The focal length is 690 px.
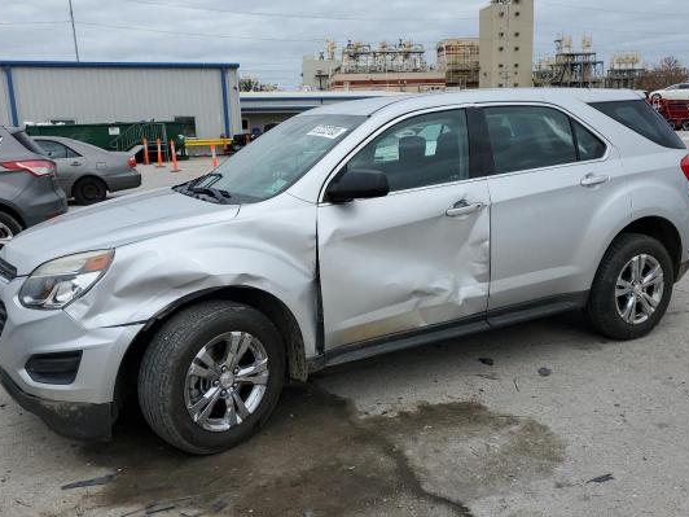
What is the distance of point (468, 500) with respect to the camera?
9.73 feet

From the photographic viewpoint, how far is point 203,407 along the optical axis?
3345mm

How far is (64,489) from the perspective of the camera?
3239mm

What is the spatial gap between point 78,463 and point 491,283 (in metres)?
2.47

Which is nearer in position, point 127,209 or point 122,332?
point 122,332

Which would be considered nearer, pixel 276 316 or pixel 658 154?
pixel 276 316

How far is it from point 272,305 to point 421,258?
0.89m

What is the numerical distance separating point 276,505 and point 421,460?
747mm

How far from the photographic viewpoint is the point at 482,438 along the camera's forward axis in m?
3.53

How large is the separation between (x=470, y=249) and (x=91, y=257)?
6.77 feet

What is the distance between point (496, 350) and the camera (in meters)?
4.79

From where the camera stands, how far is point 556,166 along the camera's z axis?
14.4 ft

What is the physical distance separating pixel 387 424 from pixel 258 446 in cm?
71

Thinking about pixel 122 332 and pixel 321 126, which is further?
pixel 321 126

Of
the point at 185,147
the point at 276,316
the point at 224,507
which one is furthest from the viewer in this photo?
the point at 185,147

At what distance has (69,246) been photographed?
3327 mm

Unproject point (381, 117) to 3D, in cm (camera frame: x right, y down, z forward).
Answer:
(21, -80, 395)

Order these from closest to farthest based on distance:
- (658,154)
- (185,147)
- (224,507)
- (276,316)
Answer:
1. (224,507)
2. (276,316)
3. (658,154)
4. (185,147)

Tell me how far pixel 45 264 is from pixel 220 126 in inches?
1246

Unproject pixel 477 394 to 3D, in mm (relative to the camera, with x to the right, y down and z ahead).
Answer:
(790, 809, 4075)

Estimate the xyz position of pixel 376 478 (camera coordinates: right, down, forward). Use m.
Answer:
(0.15, 1.02, 3.19)

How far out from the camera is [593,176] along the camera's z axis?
4.46 m

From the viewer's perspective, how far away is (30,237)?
3.73 metres
